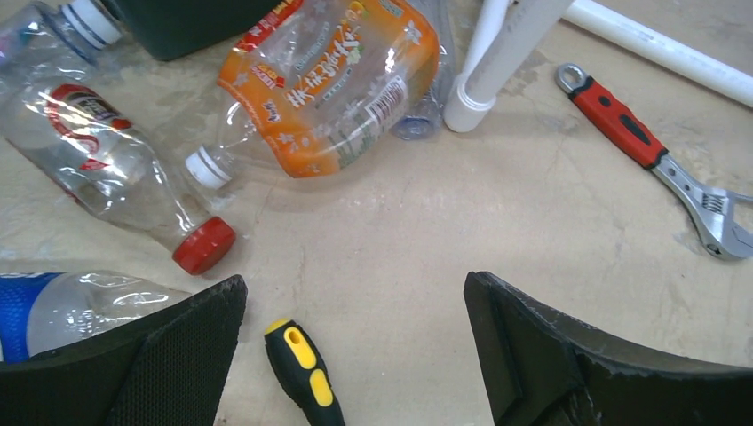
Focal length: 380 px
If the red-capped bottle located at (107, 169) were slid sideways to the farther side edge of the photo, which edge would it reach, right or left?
Right.
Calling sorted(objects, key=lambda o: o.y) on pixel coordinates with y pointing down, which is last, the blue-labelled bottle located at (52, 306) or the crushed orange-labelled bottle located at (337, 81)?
The blue-labelled bottle.
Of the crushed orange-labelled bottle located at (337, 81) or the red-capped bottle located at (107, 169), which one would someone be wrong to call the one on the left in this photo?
The crushed orange-labelled bottle.
